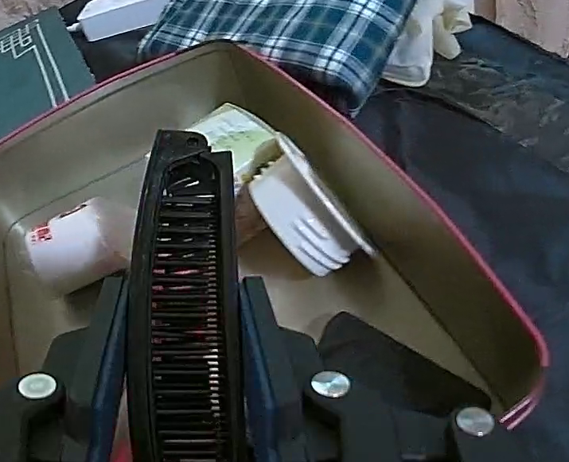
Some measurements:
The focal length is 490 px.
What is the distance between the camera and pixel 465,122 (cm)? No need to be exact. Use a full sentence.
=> Pixel 465,122 is at a depth of 26 cm.
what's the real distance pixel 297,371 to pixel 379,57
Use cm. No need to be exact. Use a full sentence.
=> A straight line from pixel 297,371 to pixel 379,57 would be 19 cm long.
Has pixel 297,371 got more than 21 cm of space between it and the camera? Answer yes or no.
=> No
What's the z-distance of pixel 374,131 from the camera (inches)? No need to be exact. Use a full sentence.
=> The distance from the camera to pixel 374,131 is 11 in.
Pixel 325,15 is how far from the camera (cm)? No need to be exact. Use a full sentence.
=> Pixel 325,15 sits 24 cm from the camera.
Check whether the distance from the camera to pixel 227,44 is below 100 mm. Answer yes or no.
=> No
